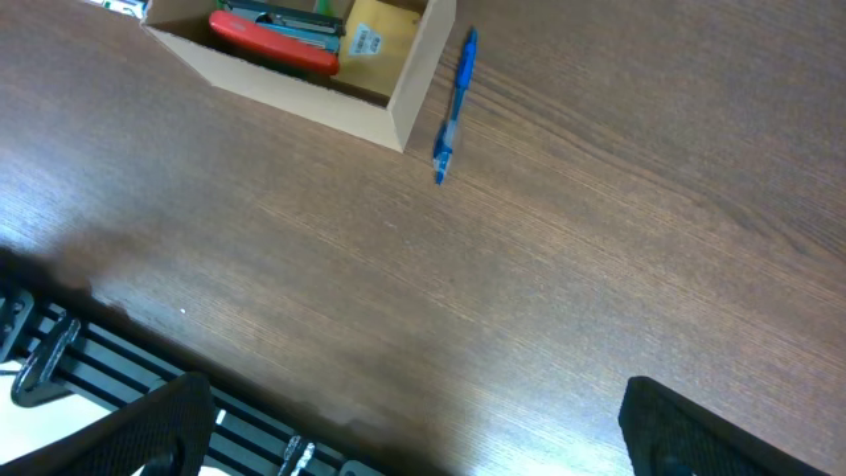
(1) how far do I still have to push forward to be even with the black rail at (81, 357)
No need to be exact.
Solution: 22 centimetres or so.
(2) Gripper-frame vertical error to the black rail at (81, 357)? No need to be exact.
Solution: Shift 18 centimetres down.
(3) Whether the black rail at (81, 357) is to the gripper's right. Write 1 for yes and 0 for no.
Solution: 0
